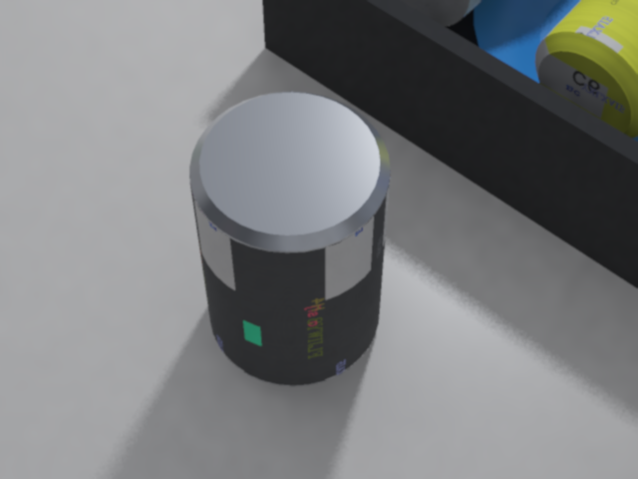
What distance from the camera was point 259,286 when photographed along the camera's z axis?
0.454 meters

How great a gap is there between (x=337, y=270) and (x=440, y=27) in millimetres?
142

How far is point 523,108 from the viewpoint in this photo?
20.41 inches

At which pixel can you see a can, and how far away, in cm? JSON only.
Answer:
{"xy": [291, 235], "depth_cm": 43.0}

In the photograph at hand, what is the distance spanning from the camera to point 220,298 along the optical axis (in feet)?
1.580

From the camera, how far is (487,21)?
61.1cm

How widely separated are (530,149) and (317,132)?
12.0 centimetres

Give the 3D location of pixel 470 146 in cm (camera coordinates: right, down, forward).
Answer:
(6.9, -4.3, 56.3)

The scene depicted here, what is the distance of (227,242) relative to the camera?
440 millimetres

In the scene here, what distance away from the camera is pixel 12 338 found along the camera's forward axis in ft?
1.750

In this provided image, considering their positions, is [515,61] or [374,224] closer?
[374,224]

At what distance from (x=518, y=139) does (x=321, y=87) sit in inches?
4.79

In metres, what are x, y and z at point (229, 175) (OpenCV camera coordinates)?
(-0.032, -0.023, 0.445)

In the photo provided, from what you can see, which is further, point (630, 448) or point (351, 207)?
point (630, 448)

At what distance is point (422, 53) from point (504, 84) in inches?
1.75

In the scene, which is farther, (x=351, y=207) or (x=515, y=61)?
(x=515, y=61)

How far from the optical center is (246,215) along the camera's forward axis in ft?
1.428

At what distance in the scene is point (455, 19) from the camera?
1.922ft
